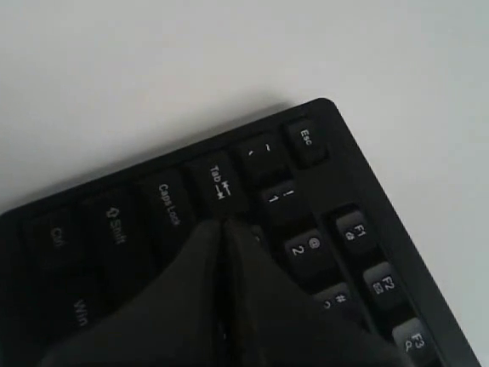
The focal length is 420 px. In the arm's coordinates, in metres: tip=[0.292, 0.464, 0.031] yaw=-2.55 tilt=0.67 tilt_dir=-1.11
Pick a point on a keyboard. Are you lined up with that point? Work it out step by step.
Keyboard: pixel (72, 255)
Spot straight below the gripper: (207, 275)
Offset right in the image ~ -0.046 m
Offset up in the image ~ 0.005 m
Image right, in the arm's axes = (cos(yaw), sin(yaw)) = (cos(-2.55), sin(-2.55)) = (-0.830, -0.558)
Image up, in the arm's axes = (-sin(yaw), cos(yaw)) = (0.558, -0.830)
Move = offset right * image right + offset up * image up = -0.046 * (-0.830, -0.558) + 0.005 * (0.558, -0.830) = (0.041, 0.022) m
Goal = tip + move = (0.292, 0.464) + (0.041, 0.022) = (0.333, 0.486) m
Distance to move = sqrt(0.041**2 + 0.022**2) = 0.047 m
Lined up (within 0.02 m)? 0.047 >= 0.02, so no
